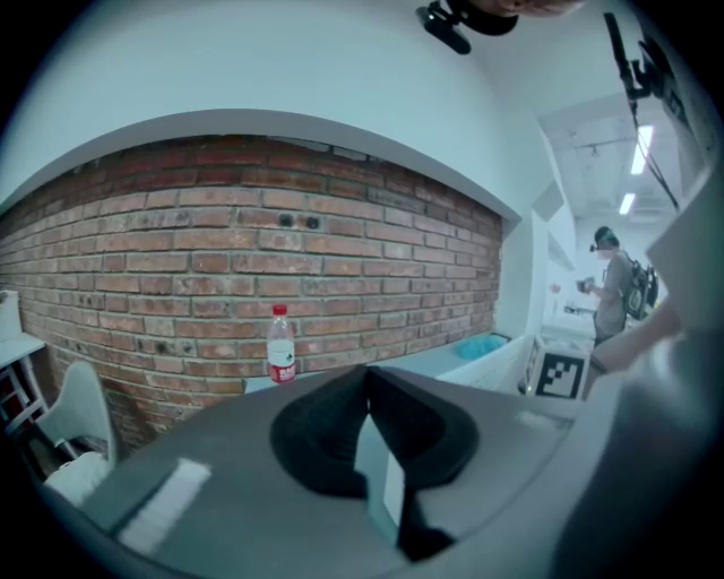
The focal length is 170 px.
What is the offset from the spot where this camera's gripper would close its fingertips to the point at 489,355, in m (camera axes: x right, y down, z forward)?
(0.166, 0.046, 0.086)

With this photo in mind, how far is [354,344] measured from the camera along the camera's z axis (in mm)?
528

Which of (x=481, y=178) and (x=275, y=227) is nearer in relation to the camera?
(x=275, y=227)

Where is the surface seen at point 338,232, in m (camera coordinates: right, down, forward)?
(-0.072, -0.150, 0.475)

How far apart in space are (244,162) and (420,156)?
1.628ft

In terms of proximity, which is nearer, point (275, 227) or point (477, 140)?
point (275, 227)

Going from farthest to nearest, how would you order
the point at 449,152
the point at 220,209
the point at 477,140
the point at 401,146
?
1. the point at 477,140
2. the point at 449,152
3. the point at 401,146
4. the point at 220,209

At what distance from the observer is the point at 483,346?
0.575m

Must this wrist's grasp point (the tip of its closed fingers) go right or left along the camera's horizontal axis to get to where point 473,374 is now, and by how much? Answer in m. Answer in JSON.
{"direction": "right", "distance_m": 0.131}

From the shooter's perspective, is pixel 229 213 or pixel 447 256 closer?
pixel 229 213

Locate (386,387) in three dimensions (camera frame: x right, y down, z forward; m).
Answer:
(0.013, 0.058, 0.087)

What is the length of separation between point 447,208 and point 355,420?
30.29 inches

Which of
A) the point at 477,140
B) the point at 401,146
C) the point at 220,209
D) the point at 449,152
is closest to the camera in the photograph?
the point at 220,209

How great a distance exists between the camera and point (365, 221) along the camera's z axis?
50.5cm

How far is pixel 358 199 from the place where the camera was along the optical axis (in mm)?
488

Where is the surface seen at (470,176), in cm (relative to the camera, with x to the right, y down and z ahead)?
(37.7, -38.3, 49.1)

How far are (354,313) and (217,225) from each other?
455 millimetres

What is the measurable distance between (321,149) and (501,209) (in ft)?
2.834

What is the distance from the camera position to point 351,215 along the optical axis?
484 mm

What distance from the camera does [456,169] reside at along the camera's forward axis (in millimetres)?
460

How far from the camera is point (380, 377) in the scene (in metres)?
0.093

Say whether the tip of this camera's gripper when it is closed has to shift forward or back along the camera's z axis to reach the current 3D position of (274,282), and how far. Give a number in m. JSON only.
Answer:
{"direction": "forward", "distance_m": 0.309}

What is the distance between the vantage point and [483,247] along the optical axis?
772mm

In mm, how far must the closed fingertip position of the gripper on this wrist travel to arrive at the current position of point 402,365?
513

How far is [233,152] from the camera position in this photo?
0.328 meters

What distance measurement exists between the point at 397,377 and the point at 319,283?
0.409m

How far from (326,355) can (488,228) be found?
98.4 cm
